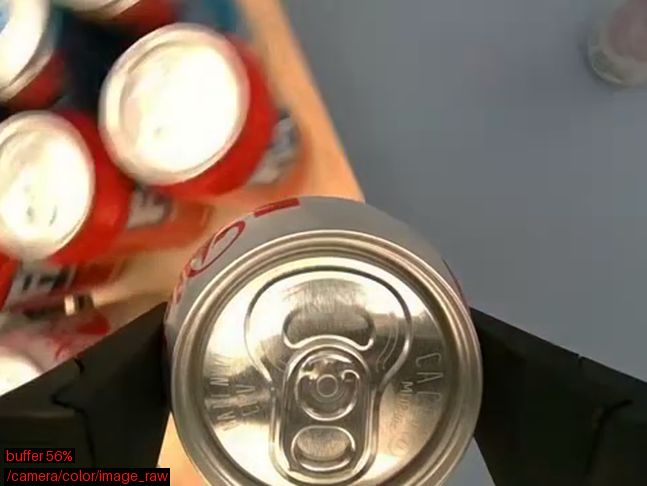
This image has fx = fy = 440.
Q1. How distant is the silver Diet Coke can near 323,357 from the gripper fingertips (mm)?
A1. 21

